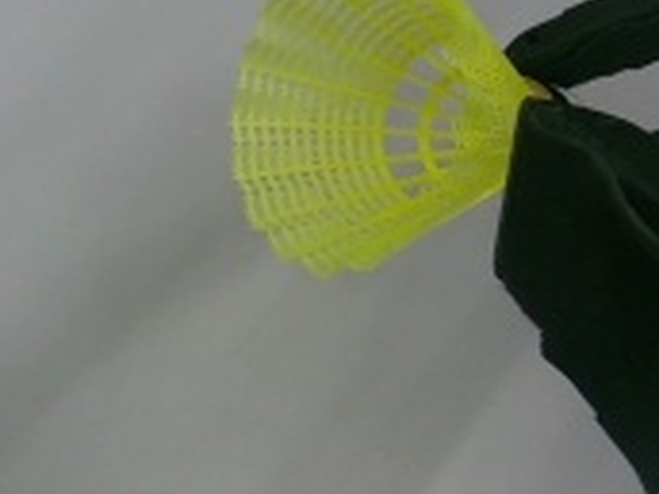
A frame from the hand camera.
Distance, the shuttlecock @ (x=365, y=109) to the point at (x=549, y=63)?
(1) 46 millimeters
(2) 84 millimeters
(1)
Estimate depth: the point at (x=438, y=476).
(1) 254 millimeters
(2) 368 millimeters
(1)
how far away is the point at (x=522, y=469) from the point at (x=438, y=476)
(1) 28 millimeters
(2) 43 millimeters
(1)
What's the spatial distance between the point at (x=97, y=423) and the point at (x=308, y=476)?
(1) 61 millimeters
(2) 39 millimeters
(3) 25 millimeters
(1)
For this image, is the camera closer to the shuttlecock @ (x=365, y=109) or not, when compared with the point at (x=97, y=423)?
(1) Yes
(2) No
(1)
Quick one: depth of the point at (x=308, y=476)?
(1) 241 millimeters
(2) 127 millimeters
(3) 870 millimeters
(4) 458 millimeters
(1)
